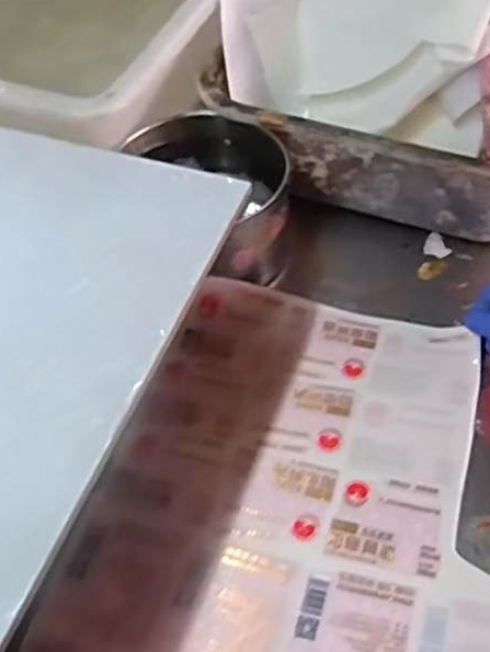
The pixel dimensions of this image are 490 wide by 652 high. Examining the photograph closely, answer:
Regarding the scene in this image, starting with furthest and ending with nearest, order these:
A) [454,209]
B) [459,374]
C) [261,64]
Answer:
[261,64] > [454,209] > [459,374]

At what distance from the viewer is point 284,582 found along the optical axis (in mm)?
415

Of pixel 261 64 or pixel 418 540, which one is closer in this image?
pixel 418 540

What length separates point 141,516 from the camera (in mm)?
452

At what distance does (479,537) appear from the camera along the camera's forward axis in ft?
1.36

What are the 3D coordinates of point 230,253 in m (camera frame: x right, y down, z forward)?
(-0.009, -0.053, 0.537)

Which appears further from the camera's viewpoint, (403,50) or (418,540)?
(403,50)

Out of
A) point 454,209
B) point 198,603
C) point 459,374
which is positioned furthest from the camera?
point 454,209

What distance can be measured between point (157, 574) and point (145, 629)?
3.3cm

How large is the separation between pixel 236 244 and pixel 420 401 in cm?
18.3

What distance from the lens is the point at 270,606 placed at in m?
0.41

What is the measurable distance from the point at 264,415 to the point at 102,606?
0.545 ft

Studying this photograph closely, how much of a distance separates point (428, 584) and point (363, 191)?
1.080 feet

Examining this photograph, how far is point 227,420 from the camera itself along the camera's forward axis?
494 mm

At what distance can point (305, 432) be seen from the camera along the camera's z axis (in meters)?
0.48

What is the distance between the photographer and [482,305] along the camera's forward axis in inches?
19.57

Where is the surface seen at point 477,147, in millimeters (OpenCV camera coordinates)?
(191, -144, 553)

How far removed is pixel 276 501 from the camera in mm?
449

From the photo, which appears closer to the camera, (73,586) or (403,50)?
(73,586)

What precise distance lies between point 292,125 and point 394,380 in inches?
8.31

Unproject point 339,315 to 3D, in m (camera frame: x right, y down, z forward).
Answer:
(0.077, -0.008, 0.548)

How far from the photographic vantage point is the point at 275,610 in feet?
1.33

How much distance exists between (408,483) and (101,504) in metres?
0.20
